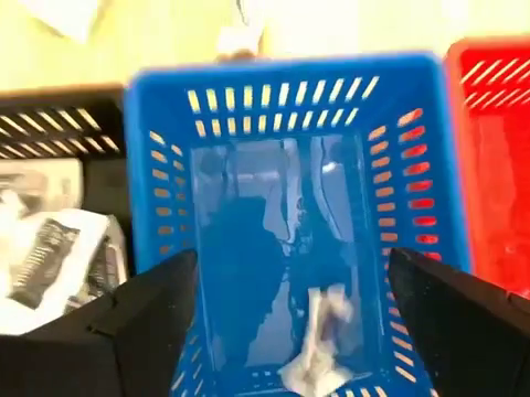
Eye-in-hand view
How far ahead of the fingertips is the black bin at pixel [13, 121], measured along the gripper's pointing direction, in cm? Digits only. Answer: 3.7
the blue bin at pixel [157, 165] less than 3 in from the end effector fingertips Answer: yes
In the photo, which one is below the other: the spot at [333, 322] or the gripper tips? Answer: the spot at [333, 322]
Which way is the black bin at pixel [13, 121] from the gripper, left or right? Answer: left
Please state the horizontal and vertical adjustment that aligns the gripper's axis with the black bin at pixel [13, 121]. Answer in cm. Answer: 10.1 to the left and 3.7 up
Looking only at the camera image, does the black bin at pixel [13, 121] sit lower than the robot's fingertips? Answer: no
